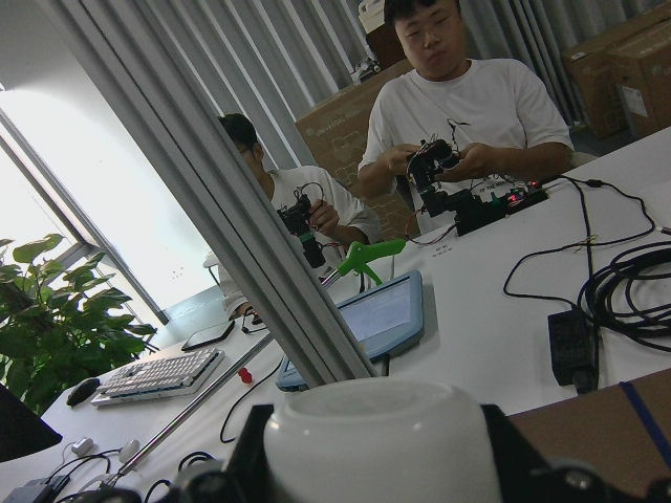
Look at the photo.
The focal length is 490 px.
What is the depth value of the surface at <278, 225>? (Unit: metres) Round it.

About 0.42 m.

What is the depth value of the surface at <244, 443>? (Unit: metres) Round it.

About 0.13 m.

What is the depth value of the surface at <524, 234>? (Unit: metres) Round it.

About 0.94 m.

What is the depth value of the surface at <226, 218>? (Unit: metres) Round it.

About 0.41 m.

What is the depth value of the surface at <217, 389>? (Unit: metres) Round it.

About 0.97 m.

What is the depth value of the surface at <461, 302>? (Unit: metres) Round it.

About 0.86 m.

